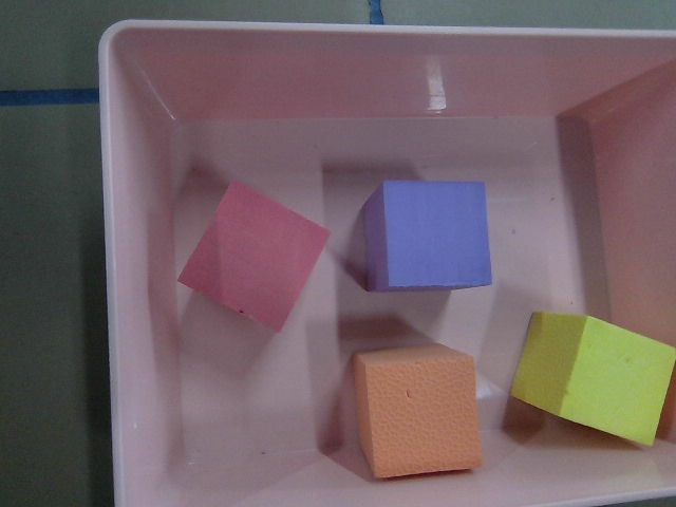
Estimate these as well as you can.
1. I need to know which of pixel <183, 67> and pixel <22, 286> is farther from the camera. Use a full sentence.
Of the pair pixel <183, 67> and pixel <22, 286>, the one farther out is pixel <22, 286>.
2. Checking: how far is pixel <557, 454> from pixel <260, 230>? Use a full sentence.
The distance of pixel <557, 454> from pixel <260, 230> is about 0.223 m.
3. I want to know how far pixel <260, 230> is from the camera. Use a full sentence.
Pixel <260, 230> lies at roughly 0.274 m from the camera.
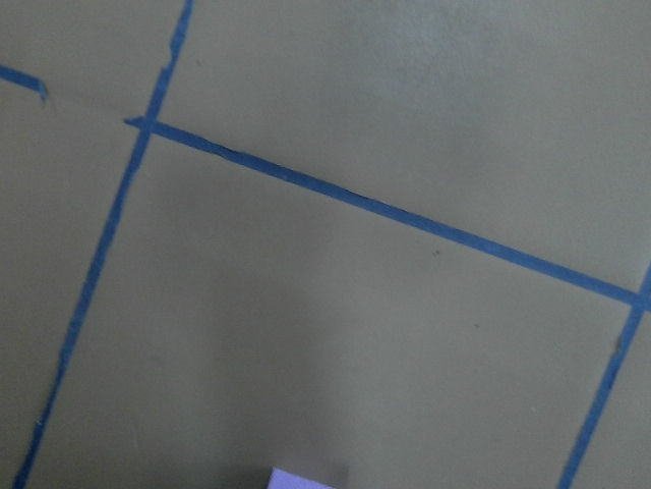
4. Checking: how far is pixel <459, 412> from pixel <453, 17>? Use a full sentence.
The distance of pixel <459, 412> from pixel <453, 17> is about 0.298 m.
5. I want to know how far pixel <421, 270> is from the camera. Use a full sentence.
Pixel <421, 270> lies at roughly 0.359 m from the camera.
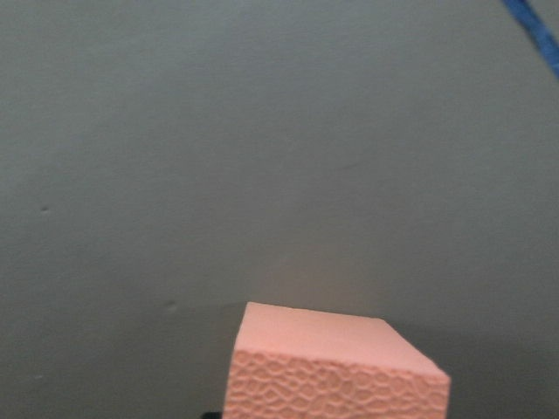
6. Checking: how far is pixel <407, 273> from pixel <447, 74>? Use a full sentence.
The distance of pixel <407, 273> from pixel <447, 74> is about 0.087 m.
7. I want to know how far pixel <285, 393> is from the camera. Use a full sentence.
Pixel <285, 393> lies at roughly 0.109 m from the camera.
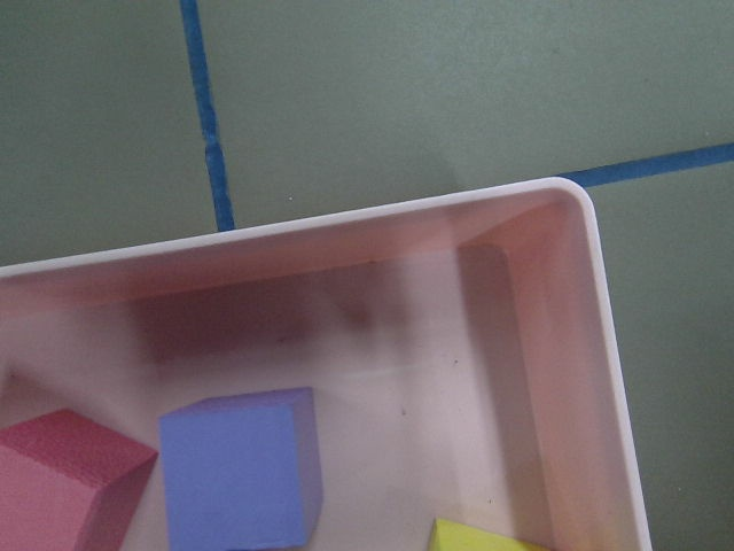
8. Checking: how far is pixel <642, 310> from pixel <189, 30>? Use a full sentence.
The distance of pixel <642, 310> from pixel <189, 30> is about 0.307 m.
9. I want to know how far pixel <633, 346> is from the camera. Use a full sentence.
Pixel <633, 346> lies at roughly 0.291 m from the camera.
